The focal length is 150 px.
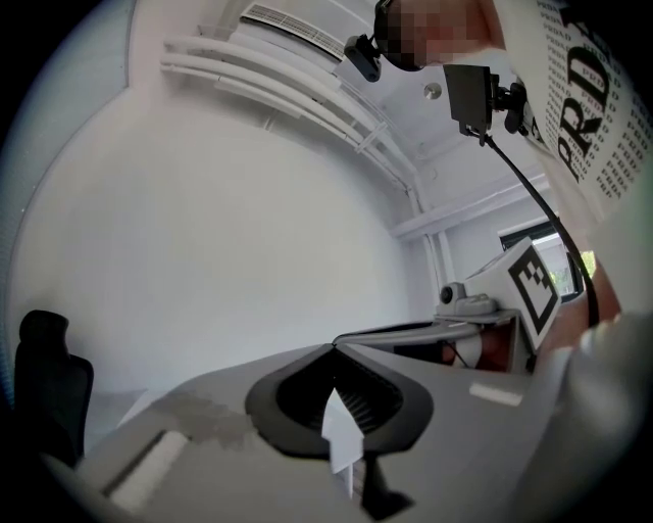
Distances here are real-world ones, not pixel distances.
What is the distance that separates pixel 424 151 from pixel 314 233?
2014 mm

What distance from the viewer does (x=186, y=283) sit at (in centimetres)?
56.6

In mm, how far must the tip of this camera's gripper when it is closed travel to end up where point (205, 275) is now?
797

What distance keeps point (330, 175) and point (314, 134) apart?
0.576 metres

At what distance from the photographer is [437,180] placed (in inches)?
60.31

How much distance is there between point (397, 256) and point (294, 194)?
4.260 feet

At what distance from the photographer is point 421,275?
69.74 inches

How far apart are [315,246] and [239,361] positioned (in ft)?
2.683

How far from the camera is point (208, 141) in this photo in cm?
72.6

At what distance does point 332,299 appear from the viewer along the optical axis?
103.3cm

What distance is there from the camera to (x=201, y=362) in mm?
518

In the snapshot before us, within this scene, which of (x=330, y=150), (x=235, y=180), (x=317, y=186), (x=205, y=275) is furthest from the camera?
(x=330, y=150)

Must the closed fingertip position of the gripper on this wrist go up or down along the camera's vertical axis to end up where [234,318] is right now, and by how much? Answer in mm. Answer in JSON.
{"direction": "down", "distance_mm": 226}

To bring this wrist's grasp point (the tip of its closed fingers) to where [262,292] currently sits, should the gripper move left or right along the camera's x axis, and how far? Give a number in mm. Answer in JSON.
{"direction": "left", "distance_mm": 360}

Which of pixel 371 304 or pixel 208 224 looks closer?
pixel 208 224

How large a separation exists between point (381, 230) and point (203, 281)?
159.2 cm

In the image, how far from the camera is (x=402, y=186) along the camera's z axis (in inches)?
69.65

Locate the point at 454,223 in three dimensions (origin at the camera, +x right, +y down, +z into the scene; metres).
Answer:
(1.356, -0.414, 1.360)

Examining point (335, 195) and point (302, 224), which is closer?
point (302, 224)

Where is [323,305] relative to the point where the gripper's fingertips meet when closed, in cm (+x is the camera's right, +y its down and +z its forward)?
(-3.7, 23.8, 87.6)

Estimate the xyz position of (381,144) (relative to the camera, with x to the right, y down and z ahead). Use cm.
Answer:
(57.0, -126.8, 138.3)

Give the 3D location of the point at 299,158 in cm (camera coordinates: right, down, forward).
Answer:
(-24.6, -87.7, 115.9)

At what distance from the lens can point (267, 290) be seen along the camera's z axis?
80.0 centimetres

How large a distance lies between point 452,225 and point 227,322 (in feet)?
6.911

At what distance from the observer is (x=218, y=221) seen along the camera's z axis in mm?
713

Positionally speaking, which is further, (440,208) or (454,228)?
(454,228)

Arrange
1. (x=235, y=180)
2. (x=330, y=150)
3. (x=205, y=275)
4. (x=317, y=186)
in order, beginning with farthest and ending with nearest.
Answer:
1. (x=330, y=150)
2. (x=317, y=186)
3. (x=235, y=180)
4. (x=205, y=275)
